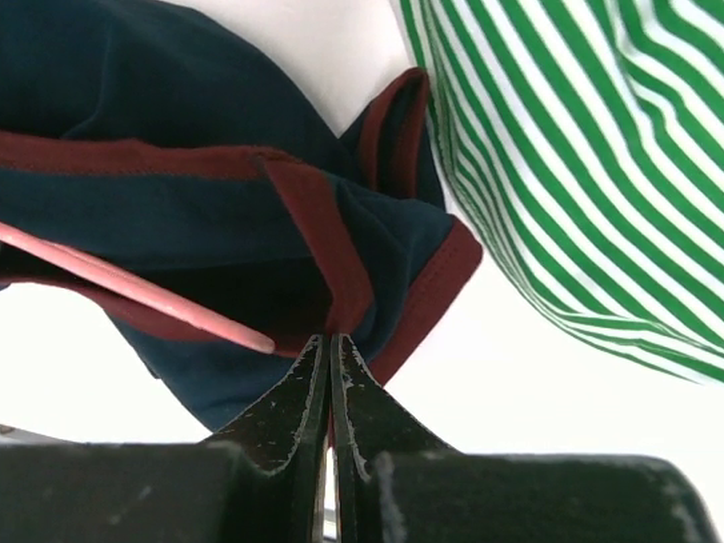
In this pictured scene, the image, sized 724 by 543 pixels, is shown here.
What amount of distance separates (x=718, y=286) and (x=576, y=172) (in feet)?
0.221

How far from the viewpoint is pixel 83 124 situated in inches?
6.81

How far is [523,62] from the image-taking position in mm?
163

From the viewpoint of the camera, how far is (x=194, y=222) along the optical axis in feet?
0.541

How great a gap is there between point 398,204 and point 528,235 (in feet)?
0.174

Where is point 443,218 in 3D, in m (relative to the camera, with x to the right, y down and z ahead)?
(0.029, -0.019, 0.188)

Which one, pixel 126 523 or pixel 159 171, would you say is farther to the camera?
pixel 159 171

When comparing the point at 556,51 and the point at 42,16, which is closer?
the point at 556,51

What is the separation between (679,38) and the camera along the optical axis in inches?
6.40

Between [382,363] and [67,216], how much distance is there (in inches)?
4.51

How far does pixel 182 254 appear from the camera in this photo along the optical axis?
169 millimetres

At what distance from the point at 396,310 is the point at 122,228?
0.092 m

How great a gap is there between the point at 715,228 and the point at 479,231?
0.087 metres

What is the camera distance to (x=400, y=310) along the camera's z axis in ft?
0.554

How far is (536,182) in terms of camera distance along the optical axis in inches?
7.14

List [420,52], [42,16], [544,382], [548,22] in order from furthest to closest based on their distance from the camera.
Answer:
[544,382]
[420,52]
[42,16]
[548,22]

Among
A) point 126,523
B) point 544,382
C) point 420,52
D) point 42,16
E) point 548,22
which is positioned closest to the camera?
point 126,523

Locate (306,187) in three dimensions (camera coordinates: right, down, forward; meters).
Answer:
(-0.017, -0.025, 0.153)

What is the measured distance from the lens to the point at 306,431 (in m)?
0.080

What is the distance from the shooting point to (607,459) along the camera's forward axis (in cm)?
3.4

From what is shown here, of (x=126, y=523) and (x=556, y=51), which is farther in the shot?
(x=556, y=51)

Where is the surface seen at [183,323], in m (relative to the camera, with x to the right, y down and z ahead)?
(-0.062, 0.018, 0.179)

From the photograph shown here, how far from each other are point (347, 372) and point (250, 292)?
0.275 feet
